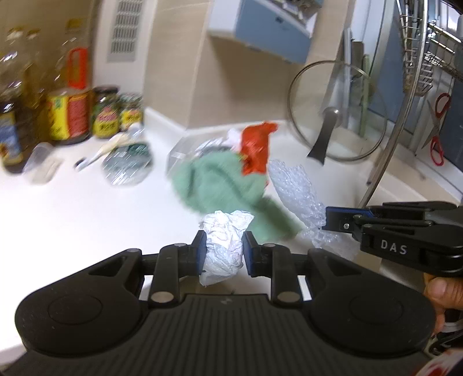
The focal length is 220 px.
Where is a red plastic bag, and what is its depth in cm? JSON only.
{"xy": [256, 150], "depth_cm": 42.5}
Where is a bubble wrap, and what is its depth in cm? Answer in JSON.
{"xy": [295, 188], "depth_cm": 23.1}
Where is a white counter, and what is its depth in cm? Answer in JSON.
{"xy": [72, 208], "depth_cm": 26.5}
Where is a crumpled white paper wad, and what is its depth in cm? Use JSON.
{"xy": [223, 240], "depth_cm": 13.8}
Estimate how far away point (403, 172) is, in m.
0.522
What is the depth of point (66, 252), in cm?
20.5
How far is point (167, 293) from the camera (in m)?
0.063
